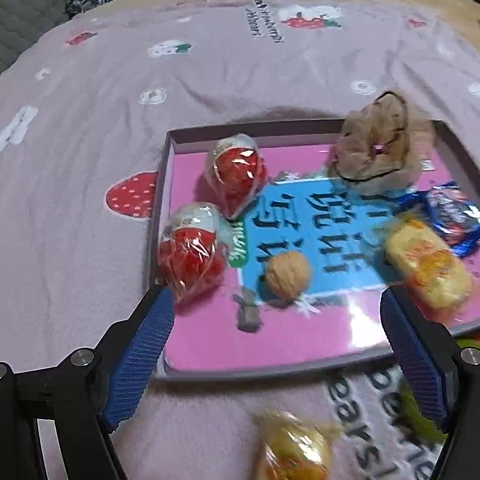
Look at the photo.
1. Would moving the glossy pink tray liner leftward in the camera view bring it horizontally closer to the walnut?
yes
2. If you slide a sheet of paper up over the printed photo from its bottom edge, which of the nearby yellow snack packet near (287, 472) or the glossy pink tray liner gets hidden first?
the nearby yellow snack packet
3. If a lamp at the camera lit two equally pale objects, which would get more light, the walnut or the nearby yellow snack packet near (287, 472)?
the nearby yellow snack packet
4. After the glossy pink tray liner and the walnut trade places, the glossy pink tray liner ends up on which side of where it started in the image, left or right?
left
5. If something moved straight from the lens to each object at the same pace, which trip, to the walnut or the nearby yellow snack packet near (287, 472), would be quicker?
the nearby yellow snack packet
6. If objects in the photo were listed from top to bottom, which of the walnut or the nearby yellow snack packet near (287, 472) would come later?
the nearby yellow snack packet
